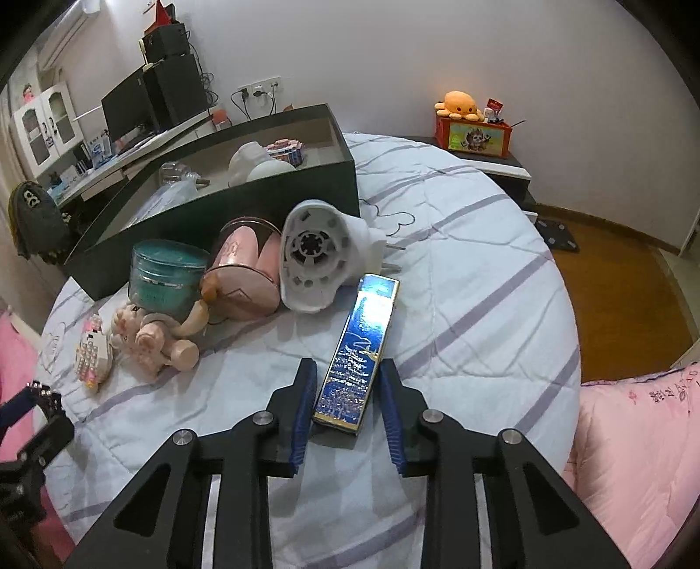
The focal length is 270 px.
Give the depth of the point at x=396, y=334 relative to the camera.
1. 3.3 inches
2. 5.0 inches
2
Say the depth of the point at x=456, y=453.
1. 1.2 inches
2. 2.4 inches
2
Looking at this photo, would you say the point at x=403, y=517 is nearer to the camera than the long shiny blue foil-printed carton seen at x=357, y=350?
1. Yes
2. No
1
Of the point at x=423, y=379 and the point at x=403, y=305, which is a longer way from the camera?
1. the point at x=423, y=379
2. the point at x=403, y=305
2
What's the distance between the long shiny blue foil-printed carton seen at x=357, y=350 and the point at x=456, y=453?
1. 2.4 inches
2. 4.1 inches
3. 1.4 inches
1
Estimate how far from the lens the point at x=521, y=139 is.
1. 19.2 inches
2. 38.3 inches
2
What is the distance between the camera and the point at x=408, y=321?
1. 5.2 inches
2. 2.0 inches
3. 3.2 inches
1
